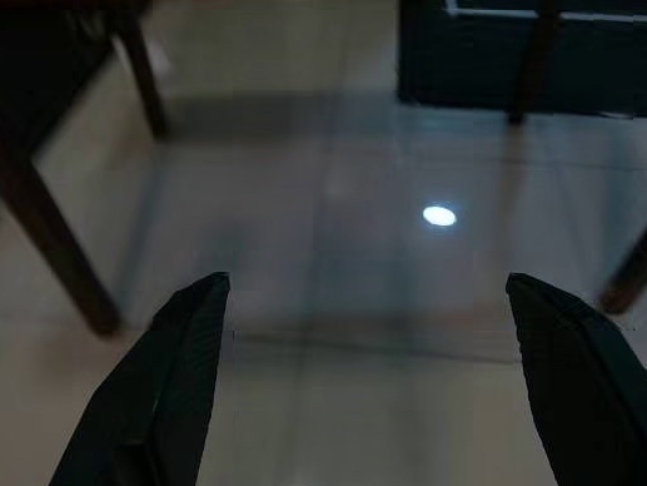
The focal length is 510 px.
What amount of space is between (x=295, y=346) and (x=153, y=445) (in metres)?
0.81

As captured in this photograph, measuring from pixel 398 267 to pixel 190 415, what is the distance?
892 mm

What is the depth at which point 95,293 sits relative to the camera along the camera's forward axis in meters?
0.82

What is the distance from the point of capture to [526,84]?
4.117ft

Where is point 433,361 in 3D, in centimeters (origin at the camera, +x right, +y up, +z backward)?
(18.1, -19.3, -84.3)

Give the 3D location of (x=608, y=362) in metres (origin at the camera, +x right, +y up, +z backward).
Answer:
(0.045, -0.019, -0.081)

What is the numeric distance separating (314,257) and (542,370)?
0.88 metres

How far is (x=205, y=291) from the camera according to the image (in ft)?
0.34

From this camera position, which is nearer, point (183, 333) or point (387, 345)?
point (183, 333)

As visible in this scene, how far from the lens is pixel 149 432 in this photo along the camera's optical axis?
0.07m

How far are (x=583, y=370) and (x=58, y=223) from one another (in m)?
0.76

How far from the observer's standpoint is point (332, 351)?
2.811ft

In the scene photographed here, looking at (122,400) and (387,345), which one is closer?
(122,400)

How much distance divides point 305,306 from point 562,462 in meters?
0.83

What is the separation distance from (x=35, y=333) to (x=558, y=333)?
96.0cm

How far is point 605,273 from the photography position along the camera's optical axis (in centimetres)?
95.1

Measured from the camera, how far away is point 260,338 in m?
0.87

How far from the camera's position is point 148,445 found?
6.9cm

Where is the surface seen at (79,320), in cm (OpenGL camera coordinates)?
(-43.0, -13.5, -88.7)

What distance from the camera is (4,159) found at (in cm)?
59.3
